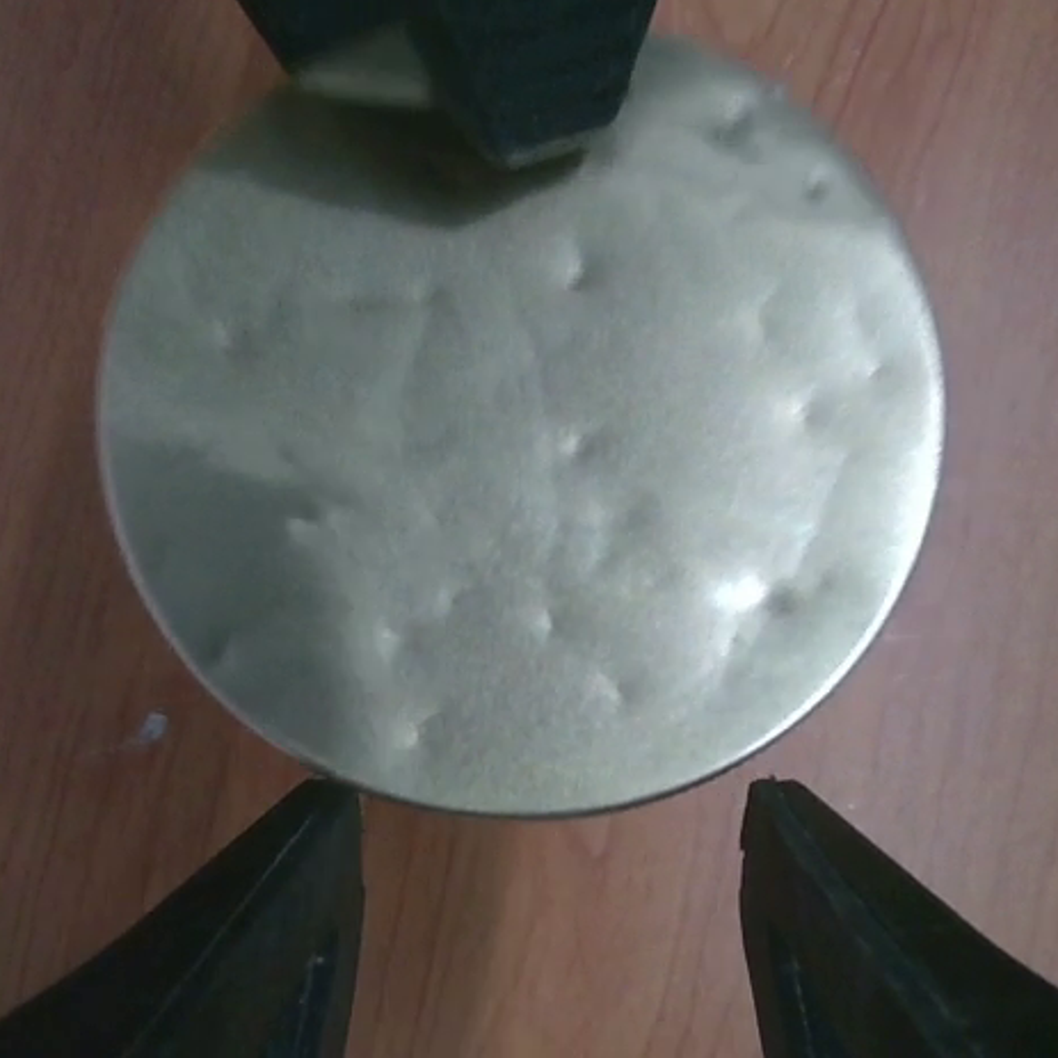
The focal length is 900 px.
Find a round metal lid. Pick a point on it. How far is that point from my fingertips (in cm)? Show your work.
Where the fingertips would meet: at (553, 836), depth ≈ 9.5 cm
Round metal lid: at (522, 485), depth ≈ 8.5 cm
Forward = object depth - fingertip depth = 8.5 - 9.5 = -1.0 cm
Right of the fingertips ≈ -0.3 cm
Down from the fingertips ≈ -3.7 cm
Total distance = √(forward² + right² + down²) = √((-1.0)² + (-0.3)² + (-3.7)²) = 3.8 cm
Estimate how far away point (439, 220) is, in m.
0.088
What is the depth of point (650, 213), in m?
0.088
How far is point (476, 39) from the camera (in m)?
0.074
